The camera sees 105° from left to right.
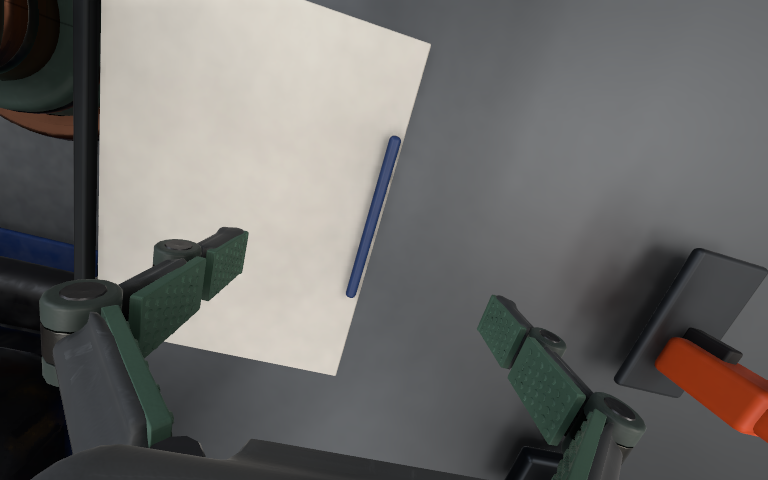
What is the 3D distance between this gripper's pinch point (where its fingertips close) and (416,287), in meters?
0.19

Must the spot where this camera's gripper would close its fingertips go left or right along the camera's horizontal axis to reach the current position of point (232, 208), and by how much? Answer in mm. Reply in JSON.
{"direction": "left", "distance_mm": 149}

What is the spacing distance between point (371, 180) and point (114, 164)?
0.822 ft

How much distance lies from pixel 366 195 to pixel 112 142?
24.7 cm

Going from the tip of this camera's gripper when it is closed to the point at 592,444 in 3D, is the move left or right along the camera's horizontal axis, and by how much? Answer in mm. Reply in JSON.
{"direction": "right", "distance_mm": 66}

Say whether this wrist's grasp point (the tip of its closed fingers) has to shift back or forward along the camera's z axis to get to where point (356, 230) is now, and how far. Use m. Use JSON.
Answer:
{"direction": "forward", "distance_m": 0.152}

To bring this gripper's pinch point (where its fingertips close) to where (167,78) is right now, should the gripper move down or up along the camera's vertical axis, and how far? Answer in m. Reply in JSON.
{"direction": "up", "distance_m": 0.171}

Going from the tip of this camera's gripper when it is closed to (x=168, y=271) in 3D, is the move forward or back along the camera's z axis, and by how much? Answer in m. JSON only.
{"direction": "back", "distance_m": 0.066}

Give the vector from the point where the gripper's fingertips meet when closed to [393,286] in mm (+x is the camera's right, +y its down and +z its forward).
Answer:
(19, 29, 176)

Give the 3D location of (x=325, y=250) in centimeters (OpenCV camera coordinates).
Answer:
(-6.4, 1.1, 32.5)

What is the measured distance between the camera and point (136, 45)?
26.2cm

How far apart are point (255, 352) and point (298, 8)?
361mm

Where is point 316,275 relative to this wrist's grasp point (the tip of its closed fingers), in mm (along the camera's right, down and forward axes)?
(-68, 15, 165)

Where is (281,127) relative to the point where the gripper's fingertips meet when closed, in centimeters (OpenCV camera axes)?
(-9.1, -13.3, 11.8)

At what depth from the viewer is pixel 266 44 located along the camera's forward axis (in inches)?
10.48

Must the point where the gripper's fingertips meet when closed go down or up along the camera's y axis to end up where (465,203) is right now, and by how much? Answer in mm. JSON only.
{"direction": "up", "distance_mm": 63}

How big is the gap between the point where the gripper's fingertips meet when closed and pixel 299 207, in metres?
0.17

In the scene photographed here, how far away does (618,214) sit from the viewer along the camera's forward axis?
1.082 ft

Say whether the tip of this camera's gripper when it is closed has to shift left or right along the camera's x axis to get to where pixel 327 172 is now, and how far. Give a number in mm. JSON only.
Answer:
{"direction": "left", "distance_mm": 49}

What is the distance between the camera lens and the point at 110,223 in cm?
30.8
